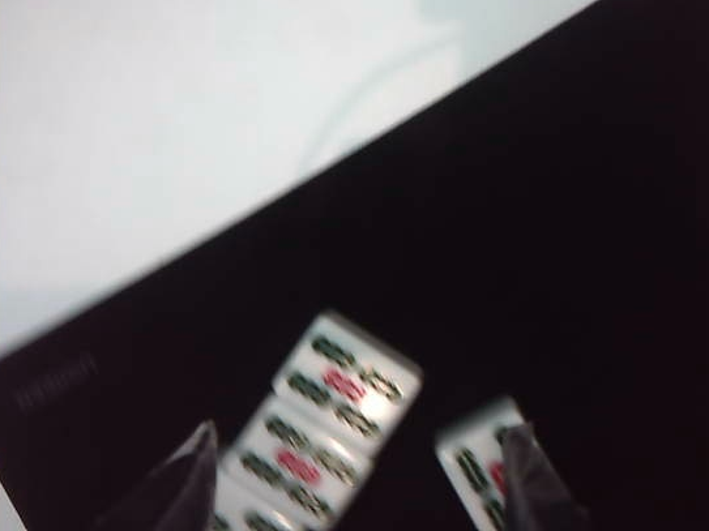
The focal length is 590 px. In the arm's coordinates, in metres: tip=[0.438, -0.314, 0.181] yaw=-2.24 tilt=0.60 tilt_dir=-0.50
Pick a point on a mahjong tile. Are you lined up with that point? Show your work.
Mahjong tile: at (346, 380)
Where the gripper would land if lowered vertically: (428, 349)
Gap right in the image: about -0.028 m
Gap up in the image: about -0.010 m
Image right, in the arm's axes = (cos(yaw), sin(yaw)) = (cos(-2.24), sin(-2.24)) = (-0.620, -0.784)
Image up, in the arm's axes = (-sin(yaw), cos(yaw)) = (0.784, -0.620)
Move = gap right * image right + gap up * image up = -0.028 * (-0.620, -0.784) + (-0.010) * (0.784, -0.620) = (0.010, 0.028) m
Target = tip + move = (0.438, -0.314) + (0.010, 0.028) = (0.448, -0.286) m
Length of the move = sqrt(0.010^2 + 0.028^2) = 0.030 m
Lined up (within 0.02 m)? 0.030 >= 0.02, so no
